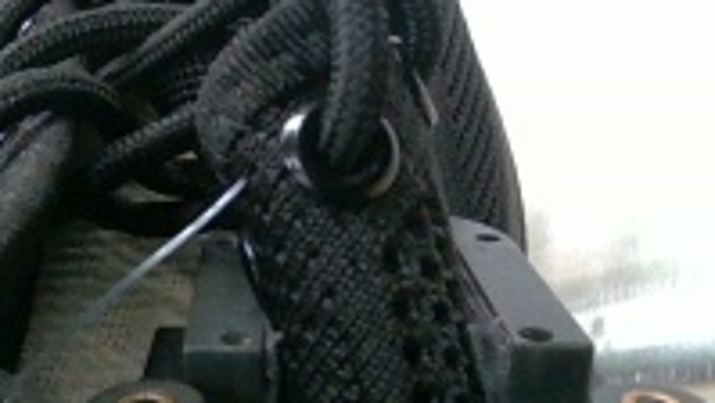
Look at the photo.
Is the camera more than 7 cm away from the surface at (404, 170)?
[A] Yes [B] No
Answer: [A] Yes
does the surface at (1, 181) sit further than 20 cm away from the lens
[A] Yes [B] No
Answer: [B] No
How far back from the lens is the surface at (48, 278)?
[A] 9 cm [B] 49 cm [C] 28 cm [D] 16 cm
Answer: [A] 9 cm
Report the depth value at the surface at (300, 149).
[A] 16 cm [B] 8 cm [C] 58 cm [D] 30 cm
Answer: [B] 8 cm
